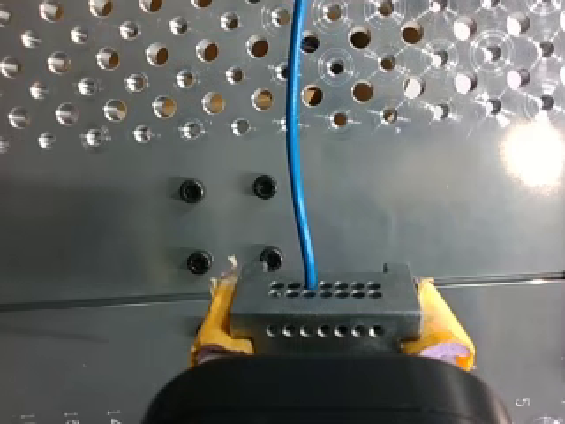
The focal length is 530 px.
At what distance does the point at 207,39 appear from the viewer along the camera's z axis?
21.4 cm

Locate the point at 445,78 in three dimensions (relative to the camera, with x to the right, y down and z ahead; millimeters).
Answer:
(64, -52, 206)

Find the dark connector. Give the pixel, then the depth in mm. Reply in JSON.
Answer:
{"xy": [323, 301], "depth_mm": 114}

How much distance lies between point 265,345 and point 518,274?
144 millimetres

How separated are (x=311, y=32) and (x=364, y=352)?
0.14 metres

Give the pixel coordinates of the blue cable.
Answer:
(293, 133)

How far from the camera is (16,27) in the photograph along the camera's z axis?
0.22 meters

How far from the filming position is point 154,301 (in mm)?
233

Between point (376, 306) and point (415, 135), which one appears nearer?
point (376, 306)

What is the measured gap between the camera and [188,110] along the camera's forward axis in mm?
219

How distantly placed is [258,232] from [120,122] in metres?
0.07

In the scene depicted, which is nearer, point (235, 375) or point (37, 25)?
point (235, 375)

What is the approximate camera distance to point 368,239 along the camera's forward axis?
21.9cm

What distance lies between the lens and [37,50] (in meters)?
0.22

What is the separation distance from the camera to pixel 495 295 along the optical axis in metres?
0.22

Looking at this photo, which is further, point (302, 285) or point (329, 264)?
point (329, 264)

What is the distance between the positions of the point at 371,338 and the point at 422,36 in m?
0.14

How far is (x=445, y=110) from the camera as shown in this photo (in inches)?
8.22

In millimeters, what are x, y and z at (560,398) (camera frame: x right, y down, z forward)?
(120, 80, 221)
